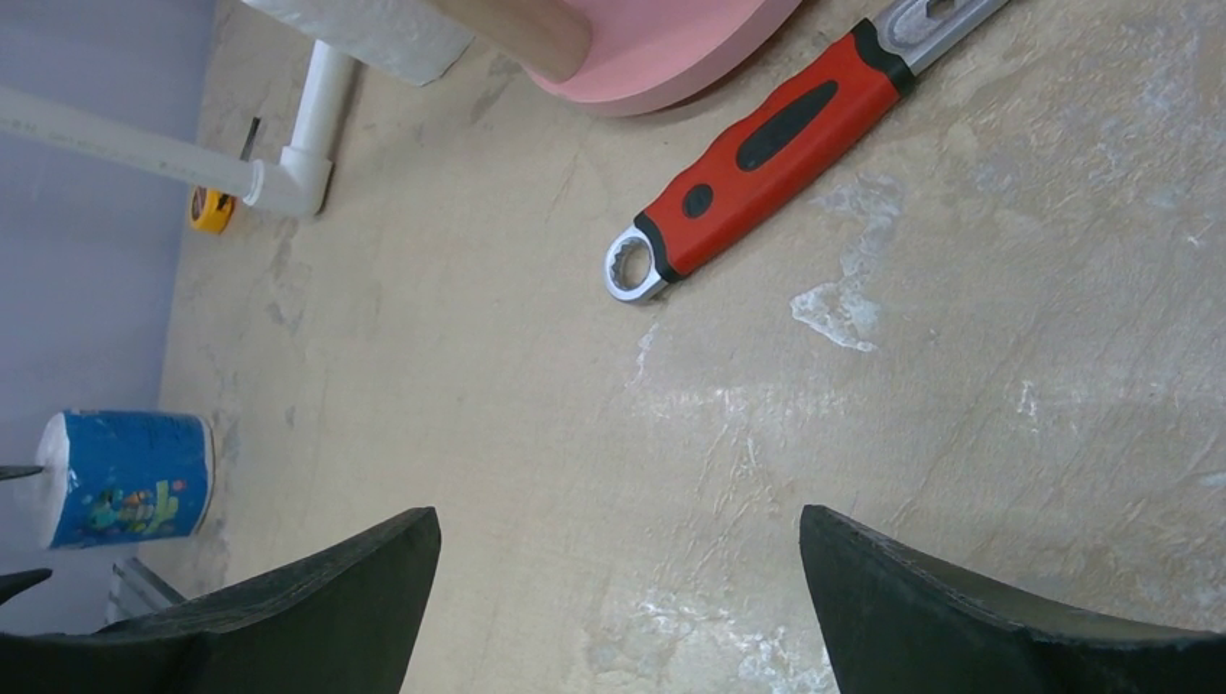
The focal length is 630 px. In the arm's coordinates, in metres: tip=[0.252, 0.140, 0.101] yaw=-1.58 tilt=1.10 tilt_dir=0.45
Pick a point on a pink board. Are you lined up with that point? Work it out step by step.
Pink board: at (670, 44)
Spot straight below the gripper: (792, 497)
Error right in the image ≈ -0.022 m
Error up in the image ≈ 0.167 m
Image right, in the arm's axes = (cos(yaw), sin(yaw)) = (cos(-1.58), sin(-1.58)) = (-0.009, -1.000)
Image up, in the arm's axes = (-sin(yaw), cos(yaw)) = (1.000, -0.009)
Move = error right * image right + error up * image up = -0.022 * (-0.009, -1.000) + 0.167 * (1.000, -0.009) = (0.167, 0.020) m
Goal = tip + move = (0.252, 0.140) + (0.167, 0.020) = (0.419, 0.160) m
Length of the move = sqrt(0.167^2 + 0.020^2) = 0.168 m
Lined up (within 0.02 m)? 0.168 >= 0.02, so no
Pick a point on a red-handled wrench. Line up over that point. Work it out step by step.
Red-handled wrench: at (772, 152)
Spot straight below the gripper: (792, 497)
Error right in the image ≈ 0.010 m, after correcting for the viewing angle (in raw pixels, the point is left of the landing spot)
Error up in the image ≈ 0.117 m
Image right, in the arm's axes = (cos(yaw), sin(yaw)) = (cos(-1.58), sin(-1.58)) = (-0.009, -1.000)
Image up, in the arm's axes = (-sin(yaw), cos(yaw)) = (1.000, -0.009)
Move = error right * image right + error up * image up = 0.010 * (-0.009, -1.000) + 0.117 * (1.000, -0.009) = (0.117, -0.011) m
Goal = tip + move = (0.252, 0.140) + (0.117, -0.011) = (0.369, 0.129) m
Length of the move = sqrt(0.117^2 + (-0.011)^2) = 0.118 m
Lined up before moving (within 0.02 m)? 0.118 >= 0.02, so no
